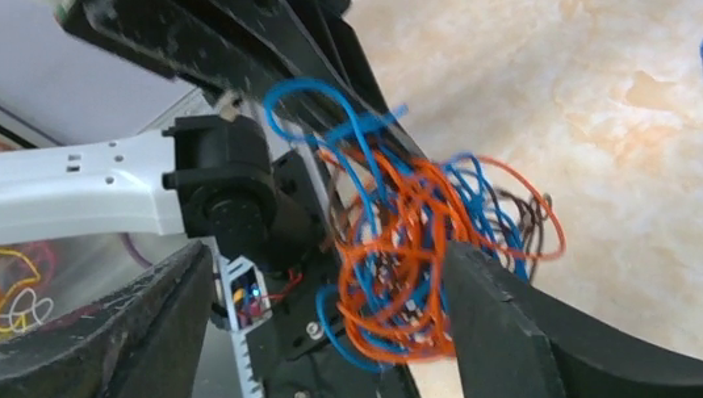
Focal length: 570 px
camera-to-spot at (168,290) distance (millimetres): 110
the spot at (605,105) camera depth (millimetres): 410
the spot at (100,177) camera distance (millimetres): 368
